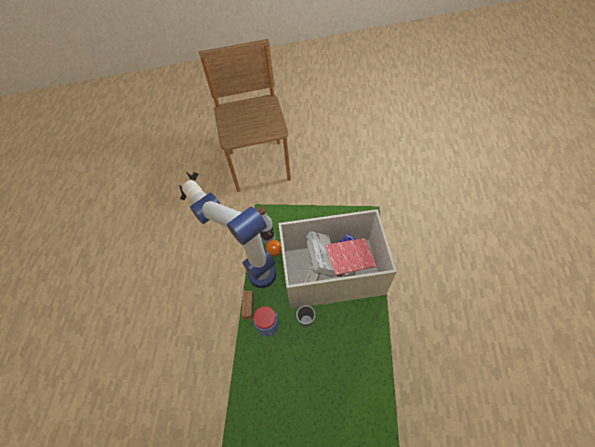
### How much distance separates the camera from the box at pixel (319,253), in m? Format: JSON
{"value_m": 1.29}

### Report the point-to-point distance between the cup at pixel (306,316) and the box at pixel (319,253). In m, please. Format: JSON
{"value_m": 0.26}

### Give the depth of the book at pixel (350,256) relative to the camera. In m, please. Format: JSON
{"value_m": 1.30}

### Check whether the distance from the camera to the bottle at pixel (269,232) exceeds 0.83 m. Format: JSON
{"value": true}

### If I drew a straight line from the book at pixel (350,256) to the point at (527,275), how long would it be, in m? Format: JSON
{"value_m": 1.50}

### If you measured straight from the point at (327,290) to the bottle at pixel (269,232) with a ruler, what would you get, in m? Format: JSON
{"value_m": 0.35}

